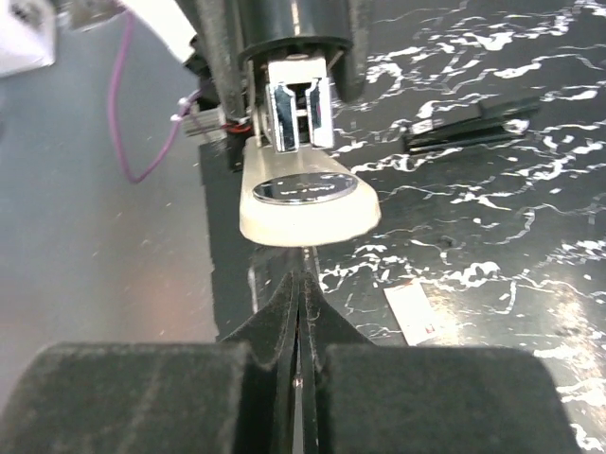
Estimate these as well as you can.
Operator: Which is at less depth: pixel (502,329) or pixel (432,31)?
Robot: pixel (502,329)
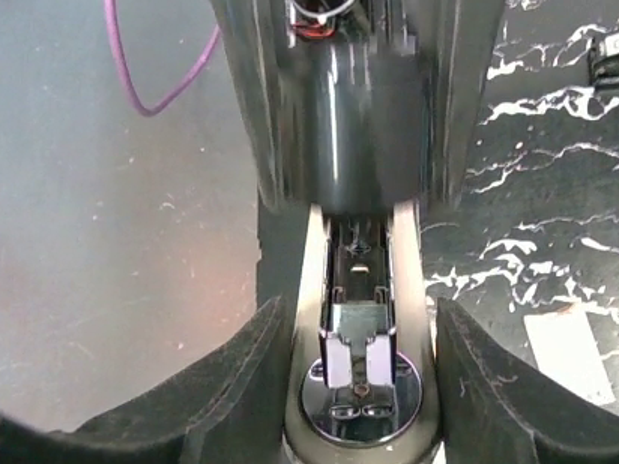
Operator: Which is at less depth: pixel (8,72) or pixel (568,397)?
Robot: pixel (568,397)
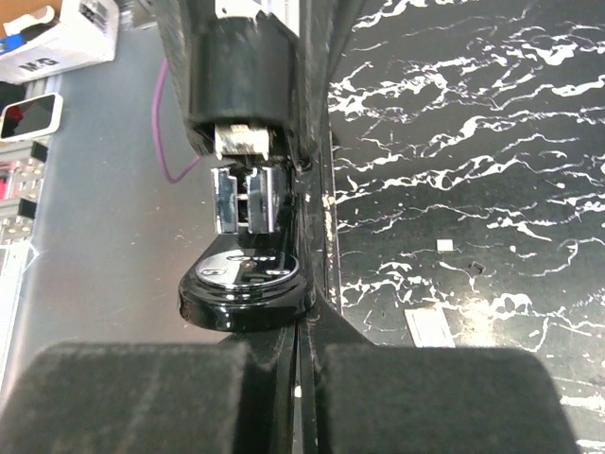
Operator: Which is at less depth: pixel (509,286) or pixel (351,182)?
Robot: pixel (509,286)
